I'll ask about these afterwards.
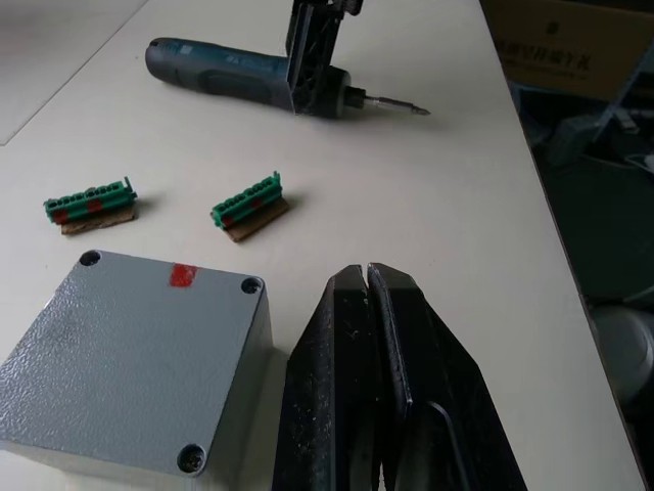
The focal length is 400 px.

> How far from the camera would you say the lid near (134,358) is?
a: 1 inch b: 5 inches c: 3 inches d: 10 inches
b
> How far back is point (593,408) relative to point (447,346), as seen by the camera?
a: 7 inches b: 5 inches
b
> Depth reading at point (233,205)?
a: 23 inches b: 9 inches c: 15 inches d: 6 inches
b
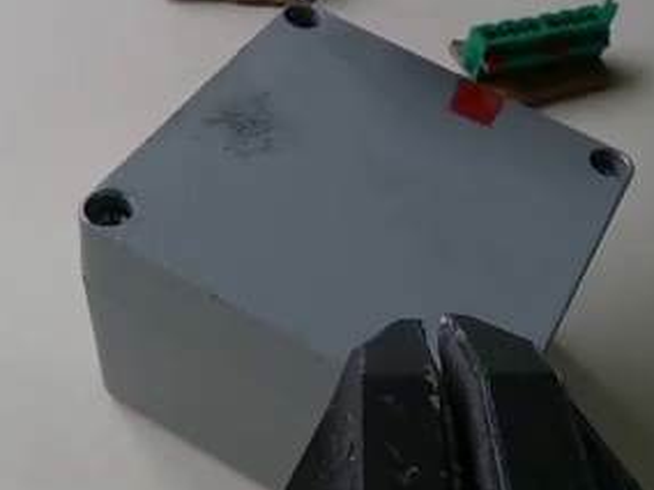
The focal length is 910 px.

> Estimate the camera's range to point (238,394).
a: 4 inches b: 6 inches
b
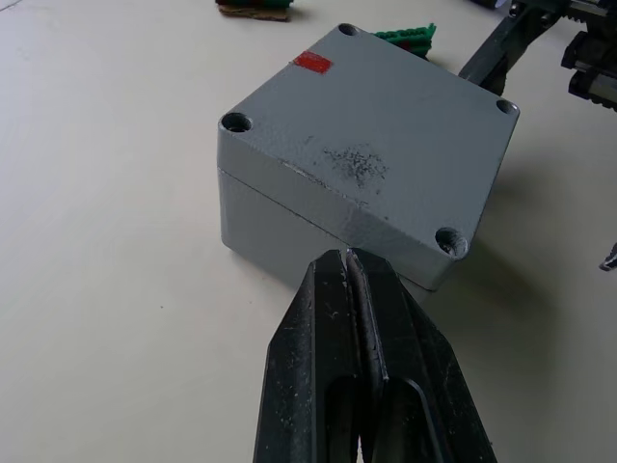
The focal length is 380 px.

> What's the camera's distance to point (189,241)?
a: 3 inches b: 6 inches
b
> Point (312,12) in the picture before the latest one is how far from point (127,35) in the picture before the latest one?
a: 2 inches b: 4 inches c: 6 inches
b
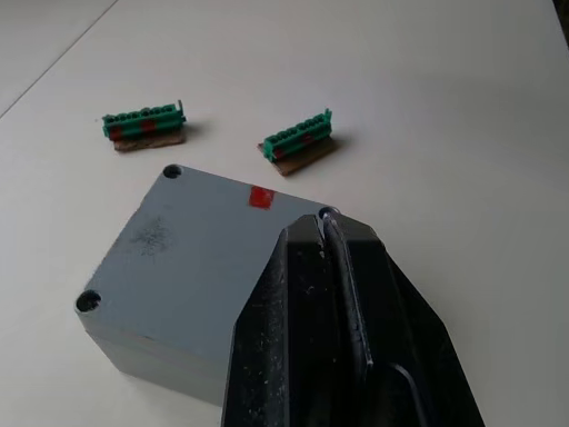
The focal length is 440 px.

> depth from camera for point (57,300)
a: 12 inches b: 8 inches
b
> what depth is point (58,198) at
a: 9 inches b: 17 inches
a
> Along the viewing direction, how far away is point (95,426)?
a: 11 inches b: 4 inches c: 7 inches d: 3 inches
c
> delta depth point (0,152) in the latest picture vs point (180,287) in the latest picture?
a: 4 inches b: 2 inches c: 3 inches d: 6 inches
a
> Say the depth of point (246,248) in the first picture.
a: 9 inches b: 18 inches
a
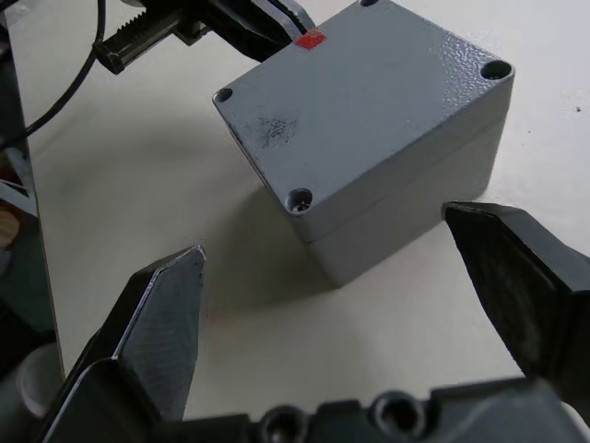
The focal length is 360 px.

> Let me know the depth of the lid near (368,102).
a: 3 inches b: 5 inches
b
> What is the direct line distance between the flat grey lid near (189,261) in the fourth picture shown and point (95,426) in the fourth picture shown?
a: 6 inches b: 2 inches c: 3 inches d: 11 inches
c
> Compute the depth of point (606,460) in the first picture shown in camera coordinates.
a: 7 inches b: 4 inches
a
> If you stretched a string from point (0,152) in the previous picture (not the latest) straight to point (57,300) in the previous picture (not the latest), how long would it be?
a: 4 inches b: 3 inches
a
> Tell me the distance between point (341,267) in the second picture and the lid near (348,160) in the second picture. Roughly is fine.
1 inch
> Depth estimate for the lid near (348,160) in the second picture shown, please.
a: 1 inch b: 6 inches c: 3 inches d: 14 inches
b
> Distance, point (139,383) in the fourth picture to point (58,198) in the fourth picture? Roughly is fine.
5 inches
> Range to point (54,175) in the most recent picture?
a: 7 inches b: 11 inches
b
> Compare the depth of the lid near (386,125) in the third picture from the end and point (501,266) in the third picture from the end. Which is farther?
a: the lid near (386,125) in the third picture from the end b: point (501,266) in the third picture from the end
b
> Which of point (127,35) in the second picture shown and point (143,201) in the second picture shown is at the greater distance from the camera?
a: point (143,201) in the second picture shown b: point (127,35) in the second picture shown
b
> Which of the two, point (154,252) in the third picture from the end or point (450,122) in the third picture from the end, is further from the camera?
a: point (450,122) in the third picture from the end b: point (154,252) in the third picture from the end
b
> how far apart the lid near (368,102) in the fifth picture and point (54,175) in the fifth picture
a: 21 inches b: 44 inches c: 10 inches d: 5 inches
c
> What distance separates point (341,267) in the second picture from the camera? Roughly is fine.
6 inches
